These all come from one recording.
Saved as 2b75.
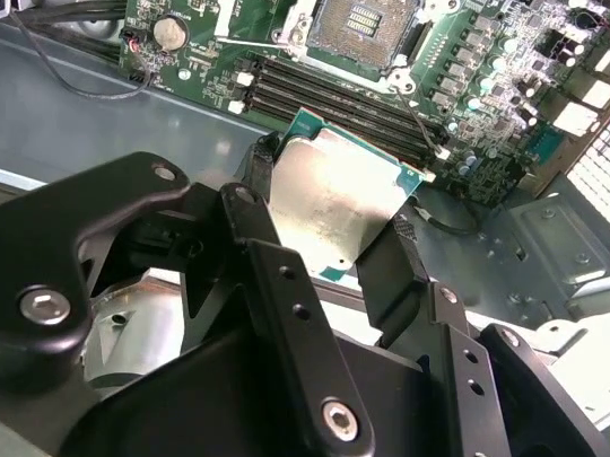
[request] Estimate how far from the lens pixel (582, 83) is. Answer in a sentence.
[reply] Pixel (582, 83) sits about 11.3 inches away.
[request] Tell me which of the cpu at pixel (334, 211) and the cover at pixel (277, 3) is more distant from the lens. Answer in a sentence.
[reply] The farther one is the cover.
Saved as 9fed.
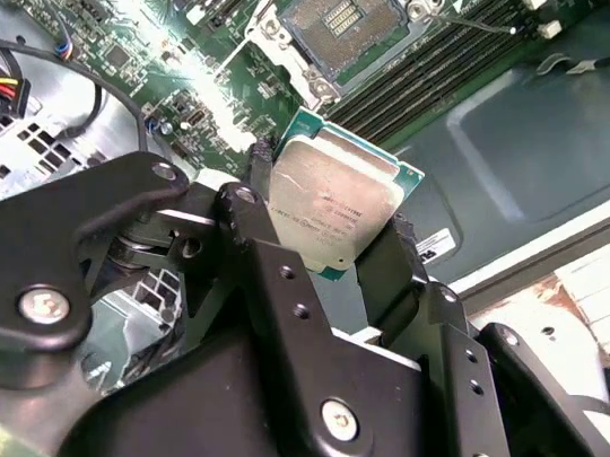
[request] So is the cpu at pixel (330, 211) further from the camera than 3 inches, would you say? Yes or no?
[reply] Yes.
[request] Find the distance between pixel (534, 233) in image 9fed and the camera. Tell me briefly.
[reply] 7.5 inches.
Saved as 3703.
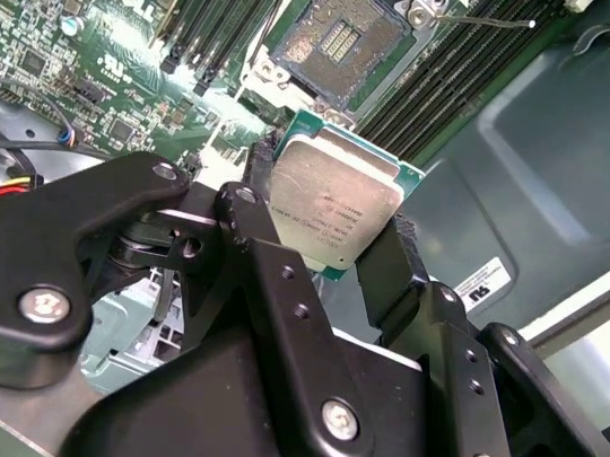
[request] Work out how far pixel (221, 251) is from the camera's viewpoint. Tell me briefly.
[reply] 4.3 inches or so.
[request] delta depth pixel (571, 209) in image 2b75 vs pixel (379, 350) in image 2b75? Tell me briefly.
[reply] Around 7.5 inches, I think.
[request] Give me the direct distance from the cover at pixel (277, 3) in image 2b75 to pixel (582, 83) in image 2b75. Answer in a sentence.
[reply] The distance is about 7.9 inches.
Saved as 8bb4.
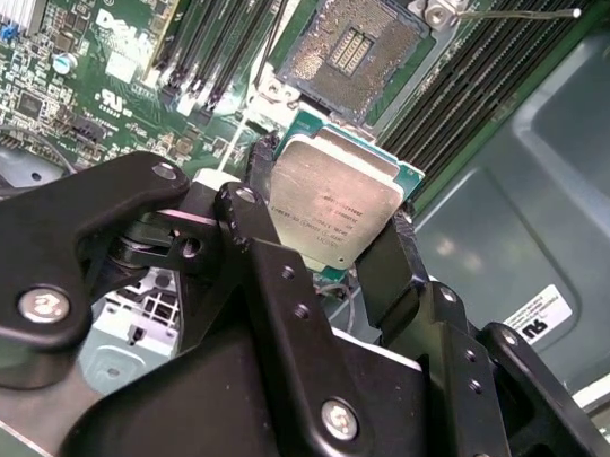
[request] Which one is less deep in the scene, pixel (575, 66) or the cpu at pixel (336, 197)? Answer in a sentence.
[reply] Pretty sure it's the cpu at pixel (336, 197).
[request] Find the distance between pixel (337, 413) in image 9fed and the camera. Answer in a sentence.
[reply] I'd estimate 2.6 inches.
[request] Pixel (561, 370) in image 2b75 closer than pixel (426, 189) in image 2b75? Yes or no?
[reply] Yes.
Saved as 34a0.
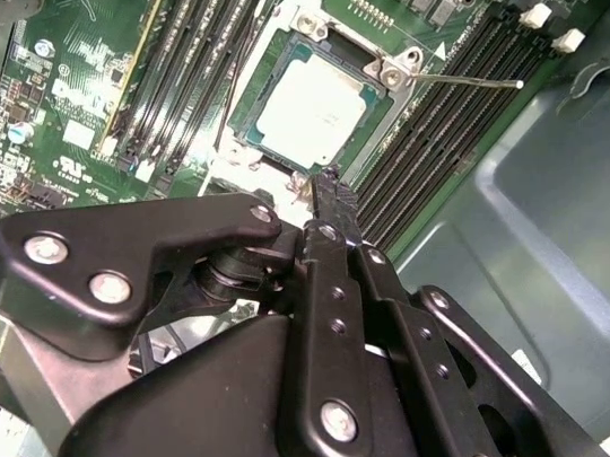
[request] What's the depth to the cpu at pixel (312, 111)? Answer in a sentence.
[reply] I'd estimate 8.3 inches.
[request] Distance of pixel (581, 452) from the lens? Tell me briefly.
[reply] About 3.6 inches.
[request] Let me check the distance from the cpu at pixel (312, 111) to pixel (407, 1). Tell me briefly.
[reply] Straight line: 2.5 inches.
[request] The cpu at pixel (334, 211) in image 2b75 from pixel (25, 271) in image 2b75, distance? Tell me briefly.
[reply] Roughly 4.0 inches in a straight line.
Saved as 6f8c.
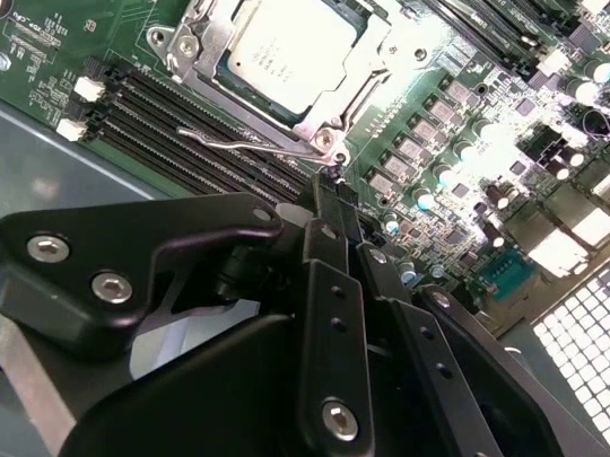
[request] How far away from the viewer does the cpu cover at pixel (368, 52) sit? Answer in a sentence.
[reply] Its depth is about 7.1 inches.
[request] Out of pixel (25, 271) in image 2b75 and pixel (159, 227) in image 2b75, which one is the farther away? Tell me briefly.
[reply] Pixel (159, 227) in image 2b75.
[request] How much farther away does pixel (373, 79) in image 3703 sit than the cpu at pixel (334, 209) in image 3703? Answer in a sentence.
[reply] I'd say 4.1 inches.
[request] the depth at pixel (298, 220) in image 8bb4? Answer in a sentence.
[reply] The camera is 5.9 inches from pixel (298, 220) in image 8bb4.
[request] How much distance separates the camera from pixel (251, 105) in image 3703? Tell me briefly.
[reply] Estimated at 10.3 inches.
